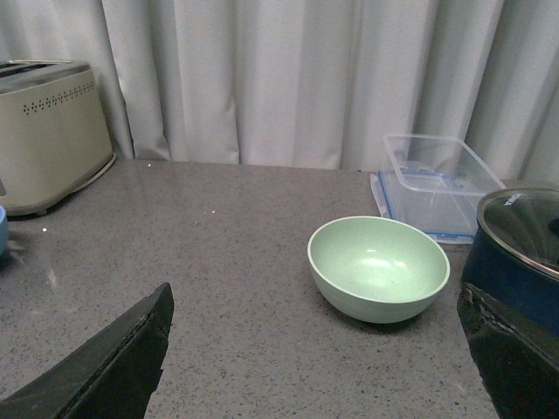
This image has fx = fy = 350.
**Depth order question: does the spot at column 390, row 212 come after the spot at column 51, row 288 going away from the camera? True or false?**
True.

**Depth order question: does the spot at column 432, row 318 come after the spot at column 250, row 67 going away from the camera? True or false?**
False.

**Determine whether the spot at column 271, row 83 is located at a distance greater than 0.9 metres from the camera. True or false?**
False.

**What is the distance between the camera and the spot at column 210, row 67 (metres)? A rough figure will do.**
0.58 metres.

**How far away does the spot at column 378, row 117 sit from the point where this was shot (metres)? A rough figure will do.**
0.62 metres.

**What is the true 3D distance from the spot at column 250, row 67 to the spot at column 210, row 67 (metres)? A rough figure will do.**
0.07 metres.

